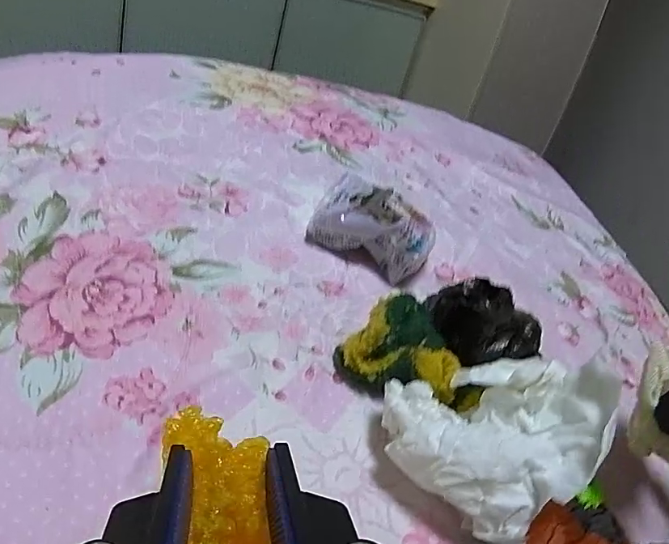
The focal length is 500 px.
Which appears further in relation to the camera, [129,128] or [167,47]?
[167,47]

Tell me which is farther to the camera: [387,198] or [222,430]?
[387,198]

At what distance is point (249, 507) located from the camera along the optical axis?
112 millimetres

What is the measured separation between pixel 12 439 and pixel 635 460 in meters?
0.321

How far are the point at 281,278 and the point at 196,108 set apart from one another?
19.4 cm

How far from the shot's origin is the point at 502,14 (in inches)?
38.53

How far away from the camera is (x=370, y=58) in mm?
1239

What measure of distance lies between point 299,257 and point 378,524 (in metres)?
0.151

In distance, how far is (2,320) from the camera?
0.590 ft

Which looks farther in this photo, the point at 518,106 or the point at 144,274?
the point at 518,106

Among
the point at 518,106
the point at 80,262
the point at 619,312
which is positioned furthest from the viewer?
the point at 518,106

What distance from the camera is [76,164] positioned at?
10.84 inches

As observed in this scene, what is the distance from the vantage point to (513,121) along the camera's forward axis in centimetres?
117.4

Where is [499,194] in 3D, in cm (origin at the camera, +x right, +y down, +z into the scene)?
(15.1, -7.2, 43.3)

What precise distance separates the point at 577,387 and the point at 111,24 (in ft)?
3.677

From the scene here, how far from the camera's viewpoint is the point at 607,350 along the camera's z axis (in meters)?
0.316

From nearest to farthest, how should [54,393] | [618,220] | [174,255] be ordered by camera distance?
[54,393] < [174,255] < [618,220]

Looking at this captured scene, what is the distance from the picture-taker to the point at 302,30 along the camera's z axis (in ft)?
3.681

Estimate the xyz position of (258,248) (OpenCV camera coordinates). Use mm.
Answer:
(-41, -13, 270)

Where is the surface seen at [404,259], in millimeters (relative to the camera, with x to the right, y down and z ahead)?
(38, -7, 272)

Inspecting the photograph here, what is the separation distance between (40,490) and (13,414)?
0.034m

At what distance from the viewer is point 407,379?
0.691 feet

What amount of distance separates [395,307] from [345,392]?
0.044 m
